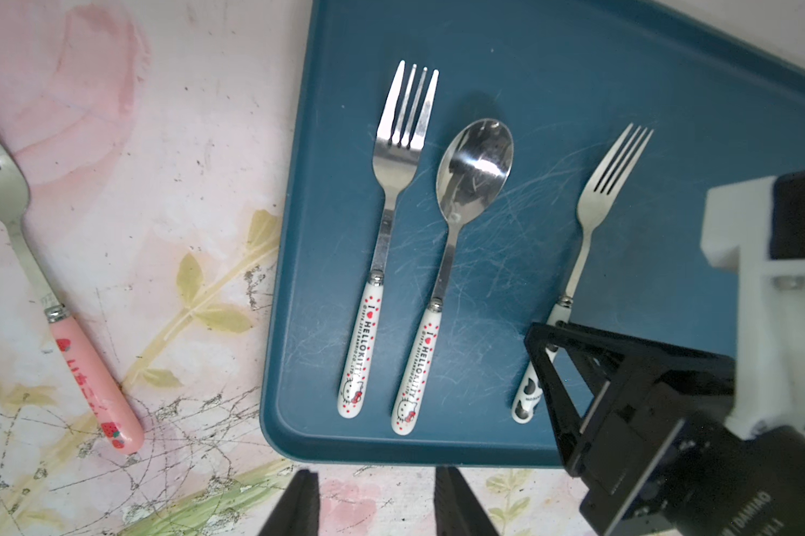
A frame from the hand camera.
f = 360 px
<question>In a copy of this image mirrored left-to-right, is the cow-patterned fork seen at (400, 142) to the right or left of the white-handled fork seen at (605, 185)?
[a] left [b] right</question>
<answer>b</answer>
<question>From the camera's view, if a tape measure were pulled out from the white-handled fork seen at (605, 185) to reach the gripper, which way would it extend, left or right?
[a] left [b] right</question>
<answer>a</answer>
